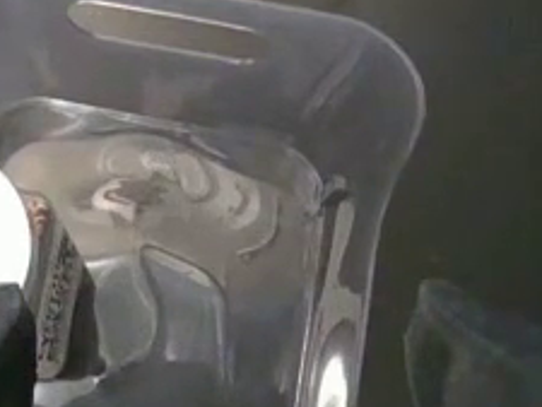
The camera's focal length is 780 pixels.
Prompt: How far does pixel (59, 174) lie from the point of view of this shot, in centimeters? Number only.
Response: 27.3

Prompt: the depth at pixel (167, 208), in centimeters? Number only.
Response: 27.8

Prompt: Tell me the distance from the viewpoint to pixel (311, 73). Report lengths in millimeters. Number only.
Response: 235

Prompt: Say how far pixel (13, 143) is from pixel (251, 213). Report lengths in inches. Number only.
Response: 3.5

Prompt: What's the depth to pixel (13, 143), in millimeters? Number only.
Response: 272

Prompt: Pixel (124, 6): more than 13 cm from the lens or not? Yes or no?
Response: yes

